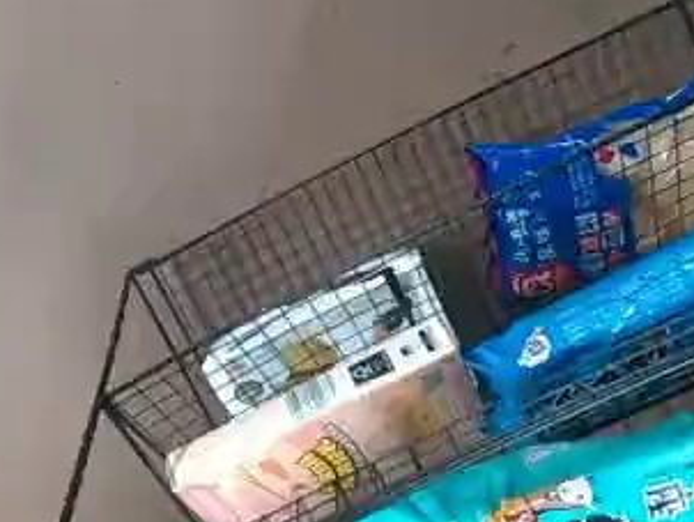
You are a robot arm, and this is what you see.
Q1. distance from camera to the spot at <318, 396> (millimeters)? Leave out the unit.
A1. 427

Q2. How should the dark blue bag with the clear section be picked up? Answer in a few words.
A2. Gently, without crushing the contents

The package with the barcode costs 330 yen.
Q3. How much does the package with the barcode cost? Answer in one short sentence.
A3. It costs 330 yen.

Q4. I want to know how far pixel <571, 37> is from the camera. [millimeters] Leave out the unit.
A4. 608

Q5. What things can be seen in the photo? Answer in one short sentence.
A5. A black wire rack holds pale pink and white packages, blue packages and a teal package.

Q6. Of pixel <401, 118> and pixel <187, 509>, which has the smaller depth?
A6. pixel <187, 509>

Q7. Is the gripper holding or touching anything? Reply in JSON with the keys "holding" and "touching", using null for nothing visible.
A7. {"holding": null, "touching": null}

